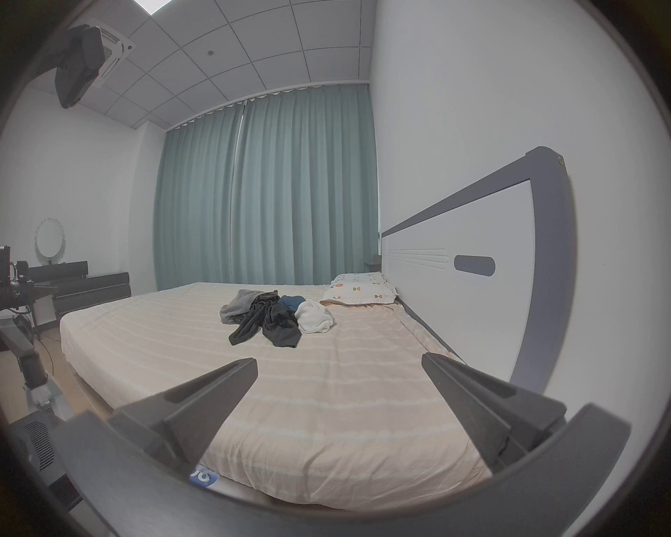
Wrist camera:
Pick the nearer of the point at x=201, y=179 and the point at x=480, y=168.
The point at x=480, y=168 is closer to the camera.
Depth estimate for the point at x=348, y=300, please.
It's about 3.2 ft away.
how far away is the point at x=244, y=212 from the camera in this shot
Estimated at 6.3 ft.
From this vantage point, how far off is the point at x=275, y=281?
The camera is 6.5 ft from the point at x=275, y=281.
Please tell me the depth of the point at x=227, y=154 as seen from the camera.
6.1 ft from the camera.
